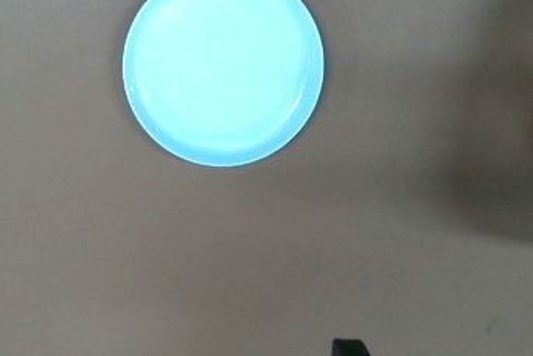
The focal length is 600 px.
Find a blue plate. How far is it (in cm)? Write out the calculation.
Location: (222, 48)
Edges: (123, 65), (322, 65)
Span in the image = 322 − 123 = 199 px
Actual span ≈ 18.4 cm
Distance = focal length × actual span / span in the image = 600 × 18.4 / 199 = 55.5 cm
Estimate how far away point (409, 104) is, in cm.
57.8
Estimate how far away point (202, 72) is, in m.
0.569
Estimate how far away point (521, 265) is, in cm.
61.2
